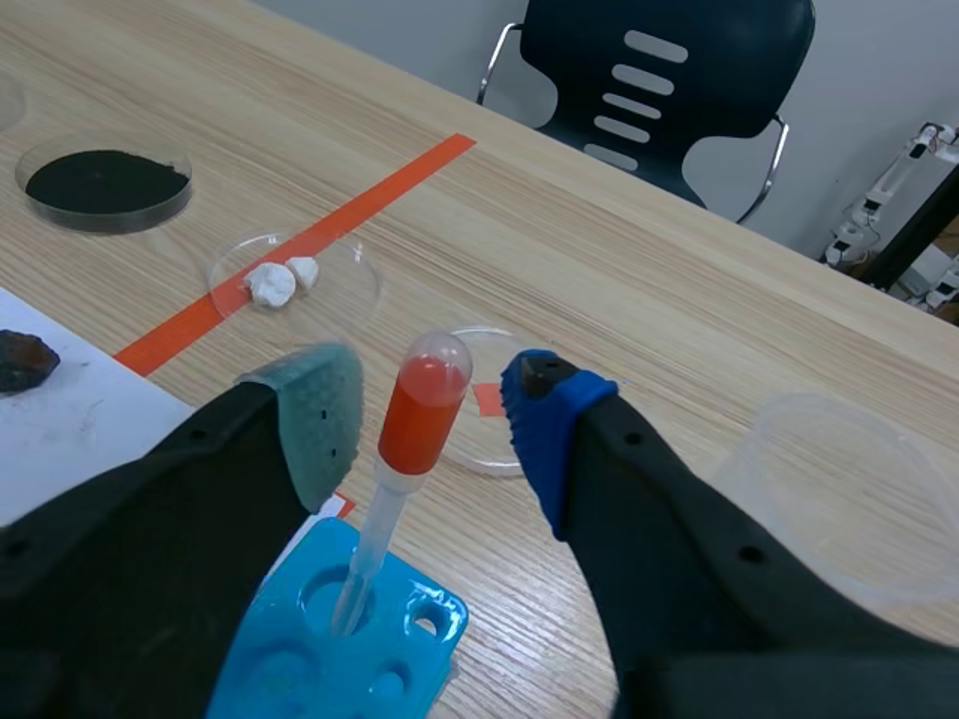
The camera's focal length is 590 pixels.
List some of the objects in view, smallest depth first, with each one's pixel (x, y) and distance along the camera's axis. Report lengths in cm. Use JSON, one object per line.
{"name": "plastic pipette", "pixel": [433, 378], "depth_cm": 9.8}
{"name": "white paper sheet", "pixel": [93, 415], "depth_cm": 24.7}
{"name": "clear petri dish", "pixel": [478, 441], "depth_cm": 28.3}
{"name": "white chunk", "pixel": [271, 285], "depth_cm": 30.5}
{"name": "clear petri dish", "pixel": [847, 492], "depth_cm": 31.6}
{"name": "white chunk", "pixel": [304, 268], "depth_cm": 31.9}
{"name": "clear petri dish", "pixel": [346, 292], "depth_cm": 33.1}
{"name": "black powder", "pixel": [92, 181], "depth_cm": 34.1}
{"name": "clear petri dish", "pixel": [102, 181], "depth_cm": 34.3}
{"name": "black chair", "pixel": [639, 83], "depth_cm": 102.6}

